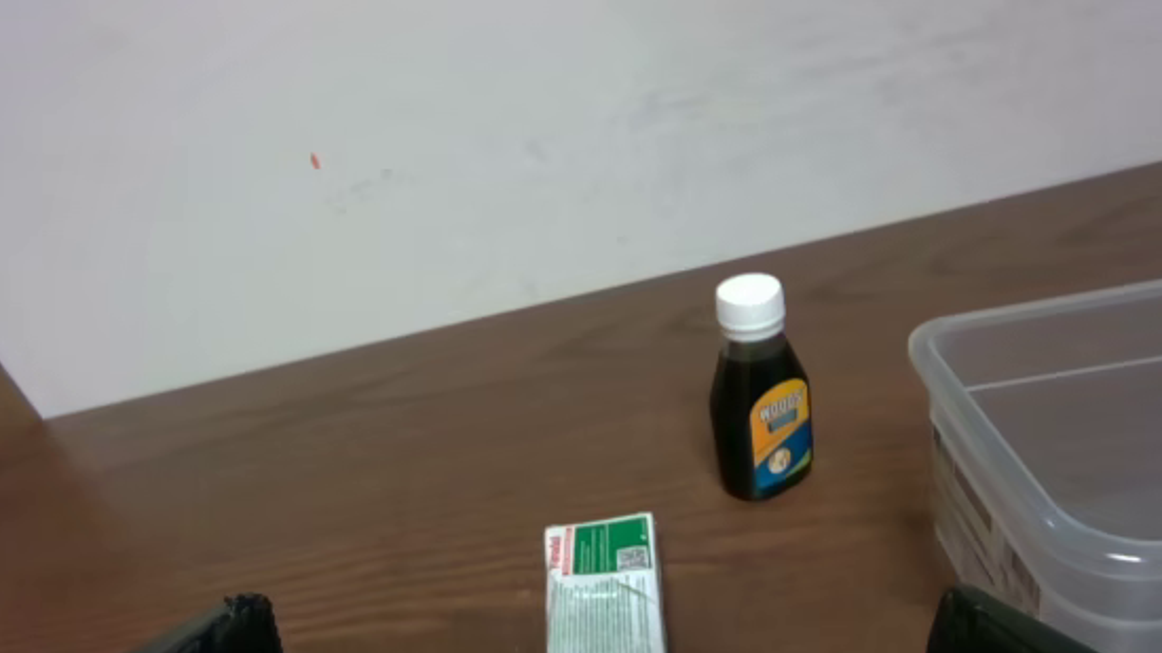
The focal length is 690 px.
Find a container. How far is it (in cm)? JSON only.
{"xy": [1093, 387], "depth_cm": 28.0}
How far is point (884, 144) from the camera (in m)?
0.568
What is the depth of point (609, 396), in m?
0.468
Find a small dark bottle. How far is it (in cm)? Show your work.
Pixel: (759, 394)
Edges: (713, 390), (808, 384)
Apparent span = √((808 − 713)² + (390 − 384)²) = 95 px
Physical span ≈ 4.5 cm
Depth = focal length × physical span ÷ apparent span = 690 × 4.5 ÷ 95 = 32.7 cm
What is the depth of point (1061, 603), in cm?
18.4
